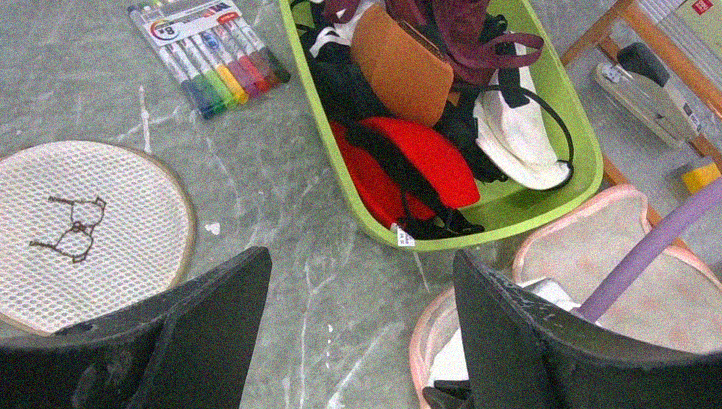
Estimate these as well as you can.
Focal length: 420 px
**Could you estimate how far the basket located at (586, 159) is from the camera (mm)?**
about 414mm

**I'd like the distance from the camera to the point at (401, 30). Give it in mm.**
about 324mm

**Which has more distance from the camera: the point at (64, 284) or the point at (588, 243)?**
the point at (588, 243)

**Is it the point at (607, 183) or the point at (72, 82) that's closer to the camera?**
the point at (72, 82)

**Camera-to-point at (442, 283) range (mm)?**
about 406mm

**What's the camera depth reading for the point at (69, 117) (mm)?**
about 376mm

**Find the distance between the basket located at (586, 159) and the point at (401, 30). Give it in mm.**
about 237mm

